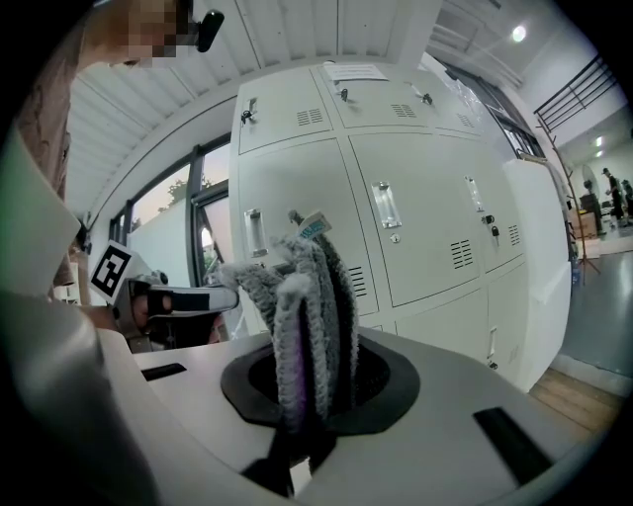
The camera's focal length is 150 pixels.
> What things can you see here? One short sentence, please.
I can see fuzzy grey cloths, pale metal cabinets with keys and vents, windows, a black-and-white square marker, and part of a person.
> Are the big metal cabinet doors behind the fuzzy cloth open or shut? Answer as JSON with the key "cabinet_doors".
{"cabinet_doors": "shut"}
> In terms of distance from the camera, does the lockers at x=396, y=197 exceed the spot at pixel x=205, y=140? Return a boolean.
False
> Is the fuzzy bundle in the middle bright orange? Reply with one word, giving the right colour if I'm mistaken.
Grey
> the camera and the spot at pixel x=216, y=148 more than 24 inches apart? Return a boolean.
True
